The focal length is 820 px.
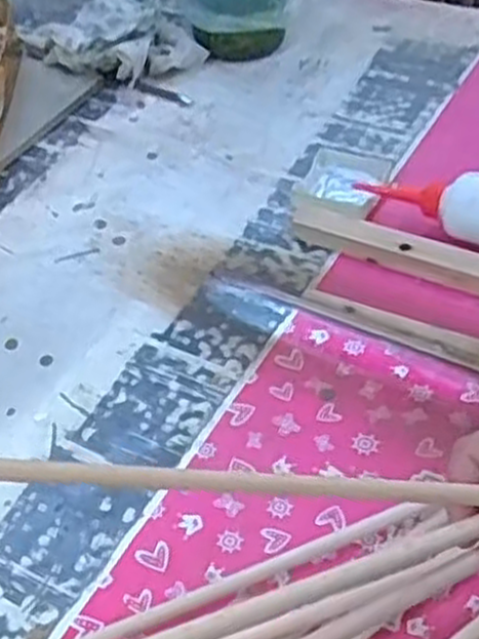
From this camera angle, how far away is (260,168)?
0.820 m

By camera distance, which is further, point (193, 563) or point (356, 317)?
point (356, 317)

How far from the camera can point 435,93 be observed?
0.903 m

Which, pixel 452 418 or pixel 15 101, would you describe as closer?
pixel 452 418

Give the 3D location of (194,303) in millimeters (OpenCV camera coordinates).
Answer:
(-38, -12, 688)

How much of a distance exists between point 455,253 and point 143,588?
1.218 feet

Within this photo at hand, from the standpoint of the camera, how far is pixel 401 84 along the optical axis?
0.914 metres

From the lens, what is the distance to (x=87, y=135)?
0.876m

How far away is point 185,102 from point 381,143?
0.214 meters

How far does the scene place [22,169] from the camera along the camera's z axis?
0.837m

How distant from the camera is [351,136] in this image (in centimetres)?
85.1

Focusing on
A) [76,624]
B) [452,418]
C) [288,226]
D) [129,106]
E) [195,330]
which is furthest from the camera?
[129,106]

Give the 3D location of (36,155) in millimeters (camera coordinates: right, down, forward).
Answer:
(-210, -166, 857)

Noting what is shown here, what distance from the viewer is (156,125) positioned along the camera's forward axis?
0.875 m

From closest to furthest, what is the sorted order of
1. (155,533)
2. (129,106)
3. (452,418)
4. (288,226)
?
(155,533) → (452,418) → (288,226) → (129,106)

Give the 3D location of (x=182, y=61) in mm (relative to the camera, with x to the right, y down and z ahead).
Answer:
(-66, -279, 950)

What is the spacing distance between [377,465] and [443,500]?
0.177 meters

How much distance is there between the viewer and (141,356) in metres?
0.644

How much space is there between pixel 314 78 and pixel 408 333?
38.8 cm

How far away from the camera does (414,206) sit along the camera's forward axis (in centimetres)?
73.0

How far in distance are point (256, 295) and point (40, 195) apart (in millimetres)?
256

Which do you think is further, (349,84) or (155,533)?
(349,84)

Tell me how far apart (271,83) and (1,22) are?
12.31 inches
